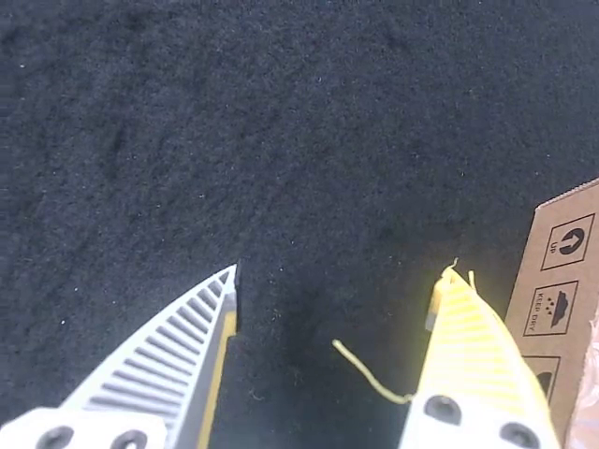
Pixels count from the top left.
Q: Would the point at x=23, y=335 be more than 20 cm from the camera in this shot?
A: No.
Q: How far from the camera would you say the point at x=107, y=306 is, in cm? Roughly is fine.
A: 17 cm.
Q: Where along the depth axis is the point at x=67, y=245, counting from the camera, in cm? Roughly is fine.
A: 17 cm.
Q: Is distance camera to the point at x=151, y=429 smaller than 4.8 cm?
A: No.
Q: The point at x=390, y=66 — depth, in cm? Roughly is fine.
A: 23 cm.
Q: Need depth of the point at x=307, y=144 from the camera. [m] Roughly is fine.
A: 0.20 m.
